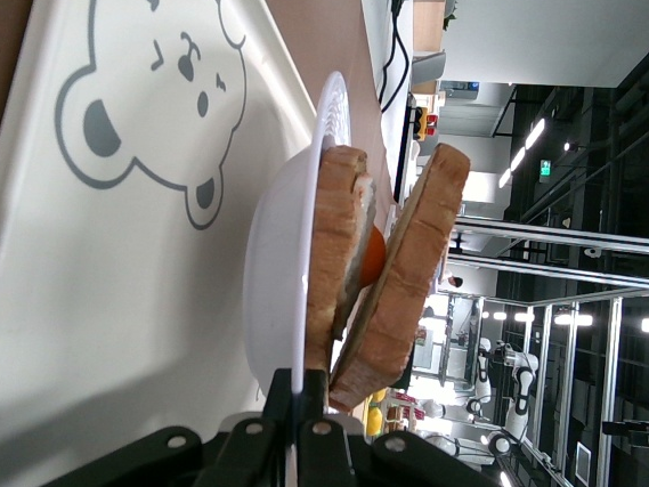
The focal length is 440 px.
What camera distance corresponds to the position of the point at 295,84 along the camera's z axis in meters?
0.281

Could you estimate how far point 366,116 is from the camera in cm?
64.6

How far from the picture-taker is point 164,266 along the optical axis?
0.577 ft

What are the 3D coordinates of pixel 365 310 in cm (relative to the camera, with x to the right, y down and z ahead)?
(1.7, 2.8, 18.1)

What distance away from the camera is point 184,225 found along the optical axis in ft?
0.613

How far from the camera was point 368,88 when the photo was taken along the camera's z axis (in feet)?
2.092

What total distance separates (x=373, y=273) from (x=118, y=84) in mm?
116

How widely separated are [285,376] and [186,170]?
0.306 ft

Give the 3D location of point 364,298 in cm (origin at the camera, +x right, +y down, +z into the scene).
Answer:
(1.8, 2.4, 19.8)

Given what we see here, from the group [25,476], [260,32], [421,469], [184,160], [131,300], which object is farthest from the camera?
[260,32]

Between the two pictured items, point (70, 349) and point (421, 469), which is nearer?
point (421, 469)

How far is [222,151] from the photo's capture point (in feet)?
0.697

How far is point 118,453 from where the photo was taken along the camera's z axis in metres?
0.105

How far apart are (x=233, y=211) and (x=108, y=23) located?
0.113 meters

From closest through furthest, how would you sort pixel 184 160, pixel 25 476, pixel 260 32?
pixel 25 476
pixel 184 160
pixel 260 32

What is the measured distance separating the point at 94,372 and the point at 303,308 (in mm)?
72

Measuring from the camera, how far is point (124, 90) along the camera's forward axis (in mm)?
142

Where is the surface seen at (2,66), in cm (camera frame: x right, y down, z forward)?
(-7.6, -4.2, 10.3)

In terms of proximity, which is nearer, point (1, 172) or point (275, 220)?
point (1, 172)

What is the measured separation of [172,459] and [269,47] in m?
0.208

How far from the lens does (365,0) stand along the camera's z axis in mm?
535

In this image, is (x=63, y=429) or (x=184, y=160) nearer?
(x=63, y=429)

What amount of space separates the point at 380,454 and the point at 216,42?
0.176 m
